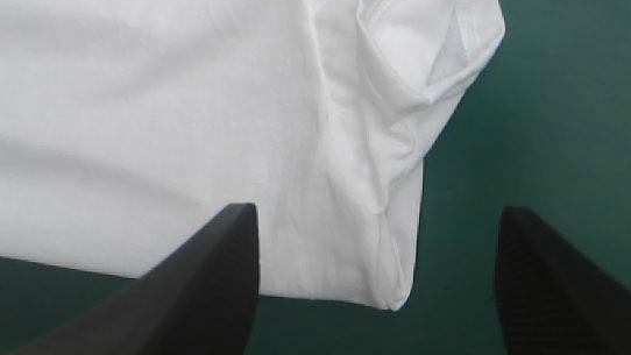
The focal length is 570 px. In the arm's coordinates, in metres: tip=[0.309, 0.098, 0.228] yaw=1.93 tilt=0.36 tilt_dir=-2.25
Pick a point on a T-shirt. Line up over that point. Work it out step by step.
T-shirt: at (260, 23)
Going straight down, the gripper lands at: (431, 148)
Error right in the image ≈ -0.080 m
Error up in the image ≈ 0.056 m
Image right, in the arm's axes = (cos(yaw), sin(yaw)) = (cos(1.93), sin(1.93)) = (-0.352, 0.936)
Image up, in the arm's axes = (-sin(yaw), cos(yaw)) = (-0.936, -0.352)
Move = error right × image right + error up × image up = -0.080 × (-0.352, 0.936) + 0.056 × (-0.936, -0.352) = (-0.024, -0.095) m
New position = tip + move = (0.309, 0.098) + (-0.024, -0.095) = (0.285, 0.003) m
Length of the move = √((-0.024)² + (-0.095)²) = 0.098 m
Lined up already (within 0.02 m)? 0.098 ≥ 0.02, so no
